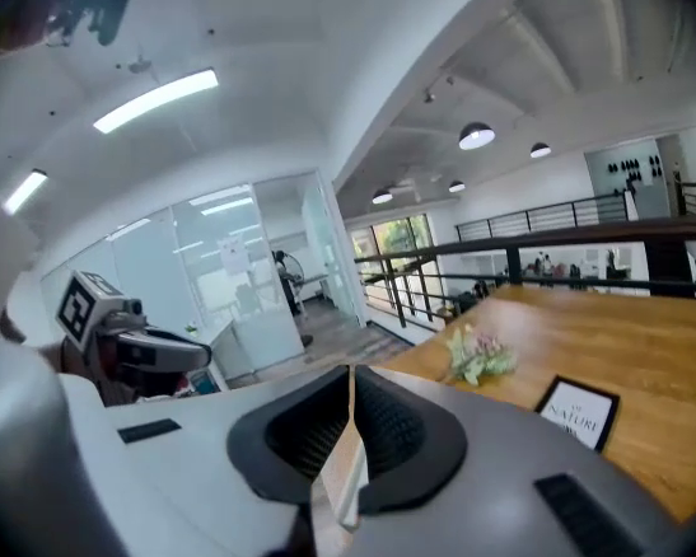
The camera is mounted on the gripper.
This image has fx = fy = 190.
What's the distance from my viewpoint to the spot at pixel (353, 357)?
Maybe 200.7 cm.
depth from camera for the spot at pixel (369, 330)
It's 250.9 cm away.
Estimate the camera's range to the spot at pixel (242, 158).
202.9 cm, roughly.
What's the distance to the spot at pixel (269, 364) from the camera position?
The camera is 227.7 cm from the spot at pixel (269, 364).
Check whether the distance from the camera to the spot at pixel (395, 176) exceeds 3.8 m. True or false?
True
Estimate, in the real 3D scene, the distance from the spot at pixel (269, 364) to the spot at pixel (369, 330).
Roughly 138.6 cm in a straight line.
